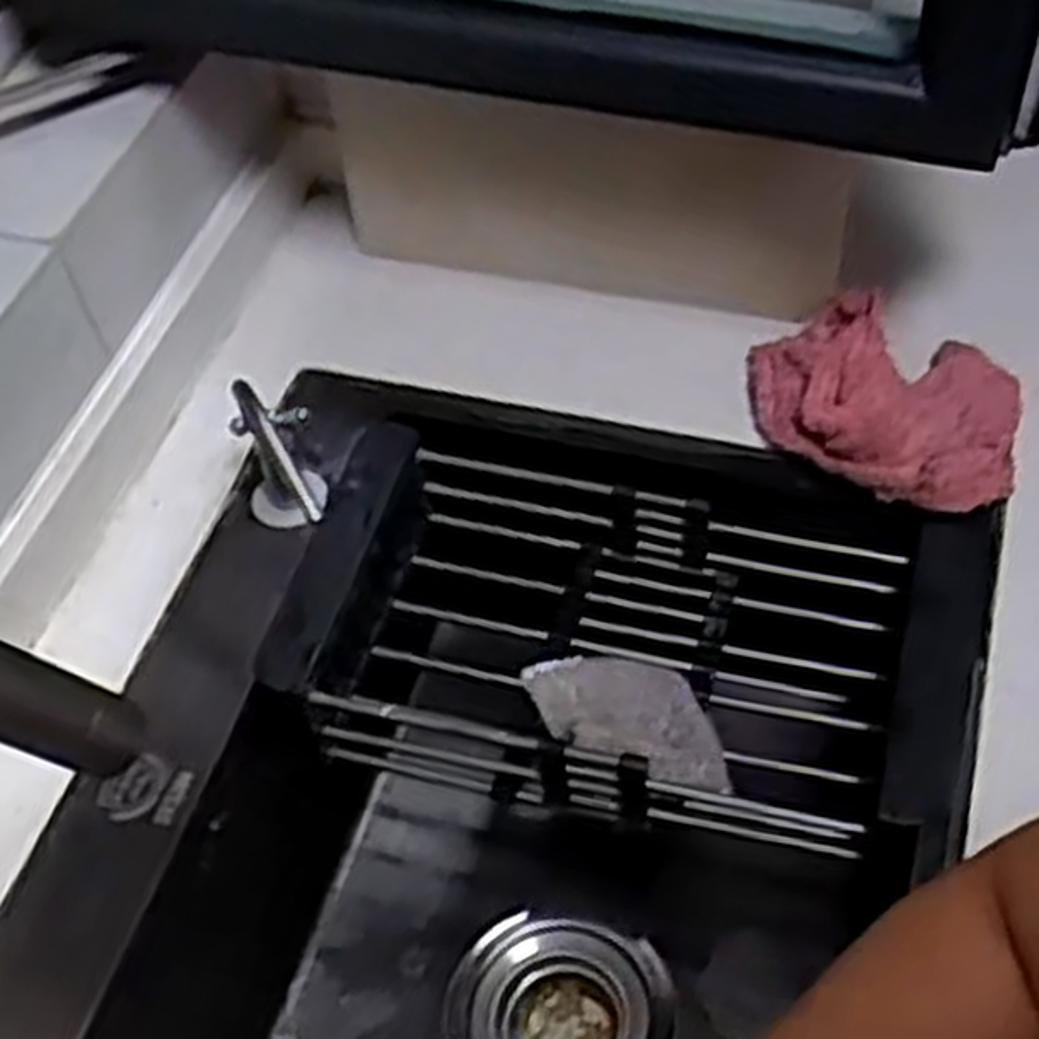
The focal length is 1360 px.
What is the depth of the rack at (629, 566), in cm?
78.5
